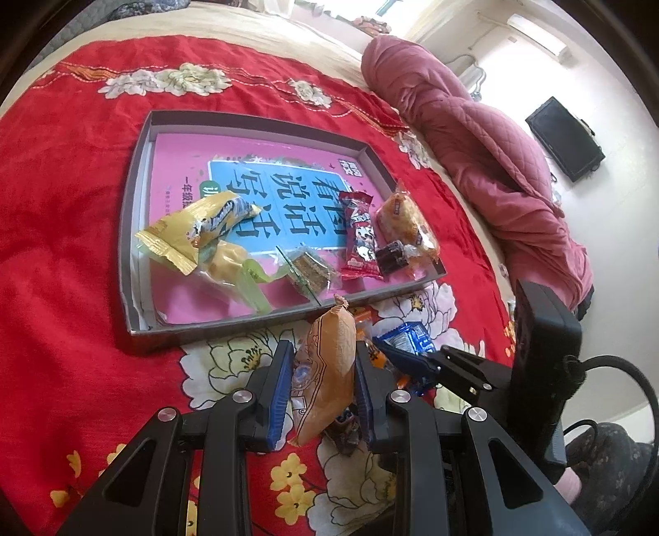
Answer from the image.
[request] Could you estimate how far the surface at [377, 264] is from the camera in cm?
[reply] 24.3 cm
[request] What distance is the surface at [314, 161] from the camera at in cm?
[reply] 29.6 cm
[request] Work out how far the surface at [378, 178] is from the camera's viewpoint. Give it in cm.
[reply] 33.3 cm
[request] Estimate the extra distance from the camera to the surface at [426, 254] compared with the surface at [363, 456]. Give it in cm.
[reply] 9.4 cm
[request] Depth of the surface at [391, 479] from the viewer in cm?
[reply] 15.4 cm
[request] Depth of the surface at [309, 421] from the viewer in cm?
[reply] 10.1 cm
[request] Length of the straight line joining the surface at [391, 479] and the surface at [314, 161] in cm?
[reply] 34.9 cm
